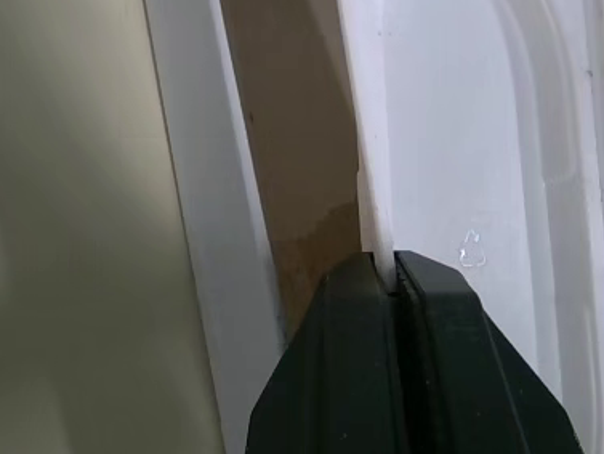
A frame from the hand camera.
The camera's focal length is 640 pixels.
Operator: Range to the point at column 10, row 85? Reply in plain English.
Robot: The camera is 11.9 centimeters from the point at column 10, row 85.
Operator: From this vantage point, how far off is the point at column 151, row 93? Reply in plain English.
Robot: Estimated at 14.0 centimeters.
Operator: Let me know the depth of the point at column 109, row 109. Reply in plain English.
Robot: Somewhere near 13.2 centimeters.
